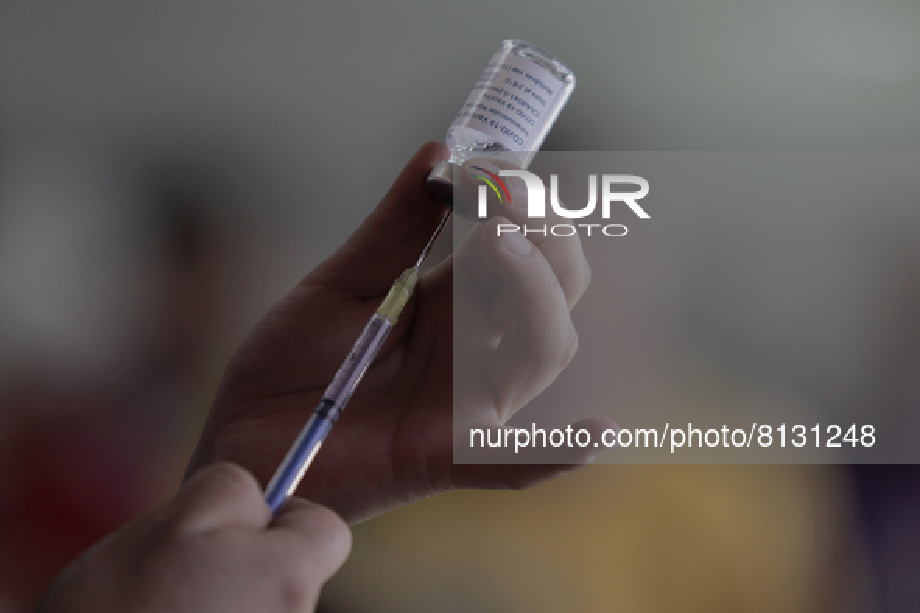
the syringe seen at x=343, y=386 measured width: 0.7 centimeters
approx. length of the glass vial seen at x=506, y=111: 5.6 centimeters
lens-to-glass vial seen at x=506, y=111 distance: 19.8 centimeters
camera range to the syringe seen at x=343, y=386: 18.0 centimeters
